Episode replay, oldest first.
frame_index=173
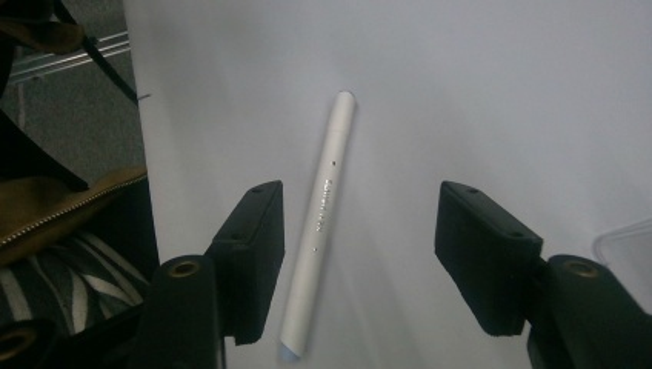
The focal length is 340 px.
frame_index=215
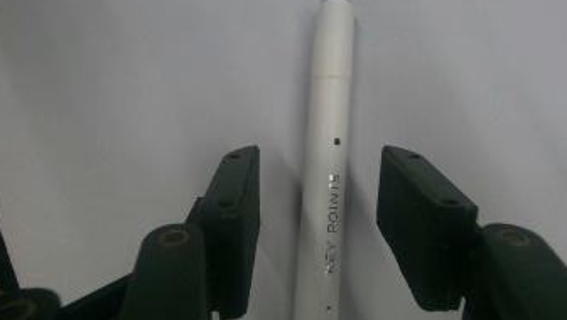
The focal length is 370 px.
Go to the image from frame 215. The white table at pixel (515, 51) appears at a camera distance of 12.5 cm.
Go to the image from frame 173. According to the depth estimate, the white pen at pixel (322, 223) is 17.5 cm from the camera.
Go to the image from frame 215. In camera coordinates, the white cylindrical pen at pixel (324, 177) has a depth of 10.9 cm.
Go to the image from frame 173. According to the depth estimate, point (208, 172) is 19.8 cm from the camera.
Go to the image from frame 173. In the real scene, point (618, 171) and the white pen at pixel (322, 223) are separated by 16.8 cm, point to point.
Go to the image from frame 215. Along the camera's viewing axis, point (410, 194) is 7.6 cm out.
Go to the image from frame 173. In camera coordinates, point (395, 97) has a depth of 20.8 cm.
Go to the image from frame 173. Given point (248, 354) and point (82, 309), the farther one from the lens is point (82, 309).
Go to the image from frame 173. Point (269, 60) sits 22.2 cm from the camera.
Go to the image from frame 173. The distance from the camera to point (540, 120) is 19.8 cm.
